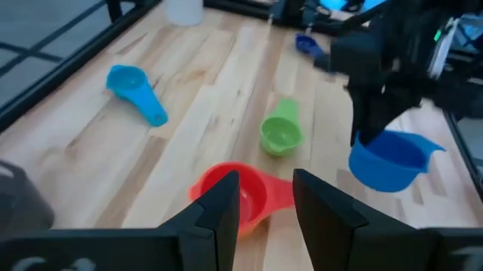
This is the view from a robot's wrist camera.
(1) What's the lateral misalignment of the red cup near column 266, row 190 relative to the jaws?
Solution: right: 0.6 inches
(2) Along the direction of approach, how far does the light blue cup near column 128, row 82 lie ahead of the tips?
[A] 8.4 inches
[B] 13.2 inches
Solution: B
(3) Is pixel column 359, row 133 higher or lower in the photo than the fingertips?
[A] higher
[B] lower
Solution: A
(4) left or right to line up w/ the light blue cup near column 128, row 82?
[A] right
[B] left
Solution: B
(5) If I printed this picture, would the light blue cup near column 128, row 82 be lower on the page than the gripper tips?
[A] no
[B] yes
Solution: A
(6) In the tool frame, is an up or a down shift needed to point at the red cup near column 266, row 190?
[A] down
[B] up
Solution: A
